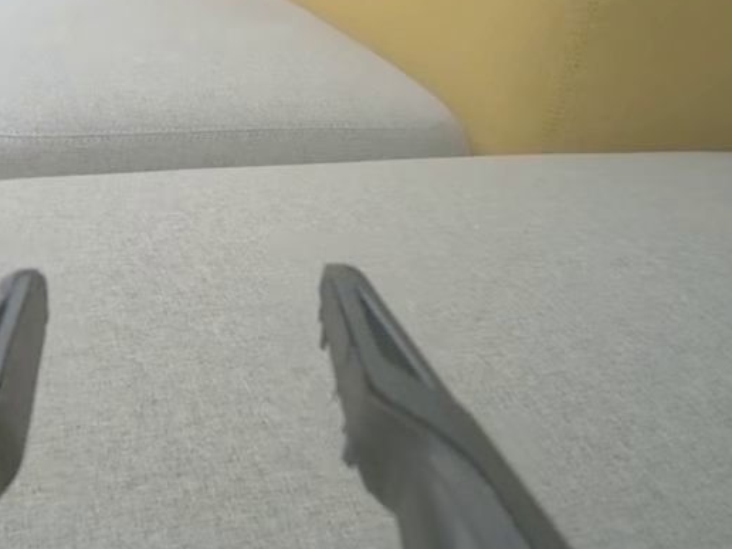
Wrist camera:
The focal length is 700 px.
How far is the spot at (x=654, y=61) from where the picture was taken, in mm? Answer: ~751 mm
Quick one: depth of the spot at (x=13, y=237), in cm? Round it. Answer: ~34 cm
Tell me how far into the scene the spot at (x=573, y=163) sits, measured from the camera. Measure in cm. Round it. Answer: ~58 cm
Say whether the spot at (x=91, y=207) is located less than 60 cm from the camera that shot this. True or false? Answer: True
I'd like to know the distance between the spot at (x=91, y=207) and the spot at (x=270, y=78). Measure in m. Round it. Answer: ~0.37 m
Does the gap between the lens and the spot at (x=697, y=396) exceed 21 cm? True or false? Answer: True
